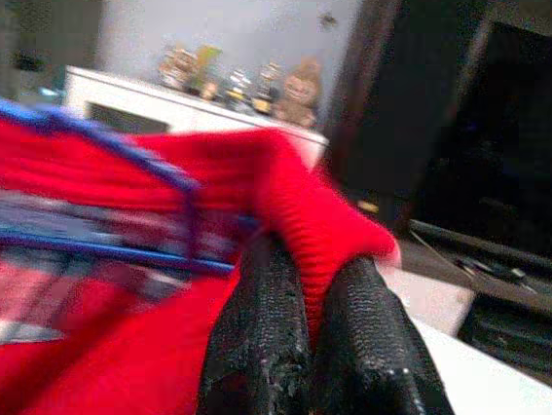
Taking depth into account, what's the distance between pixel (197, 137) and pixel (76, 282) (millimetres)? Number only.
80
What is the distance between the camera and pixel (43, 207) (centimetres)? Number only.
15.5
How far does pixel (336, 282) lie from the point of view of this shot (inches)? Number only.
2.8
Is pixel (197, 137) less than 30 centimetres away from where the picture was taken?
yes
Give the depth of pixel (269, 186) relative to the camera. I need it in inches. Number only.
3.4
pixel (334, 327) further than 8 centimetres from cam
no
